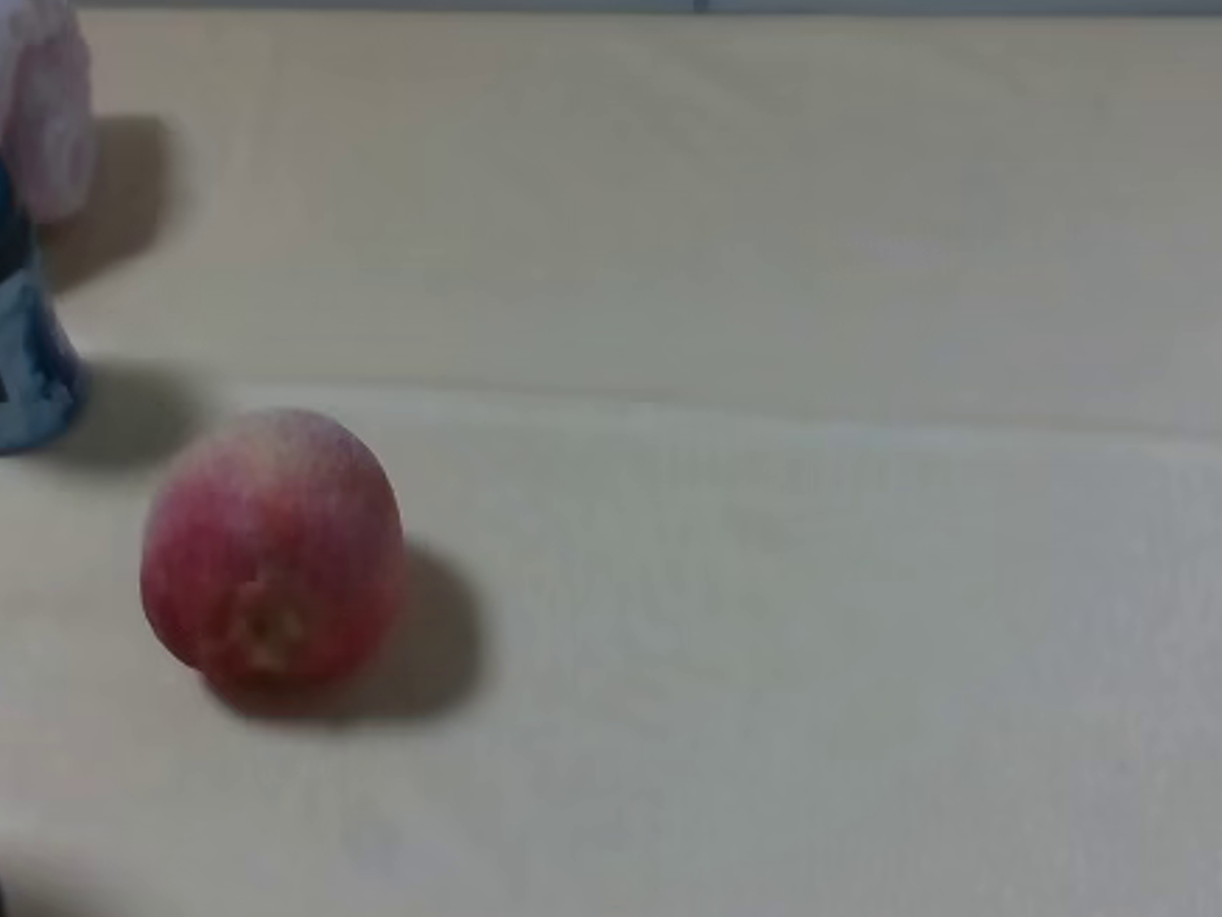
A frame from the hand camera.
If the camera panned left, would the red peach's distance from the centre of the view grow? no
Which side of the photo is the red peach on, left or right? left
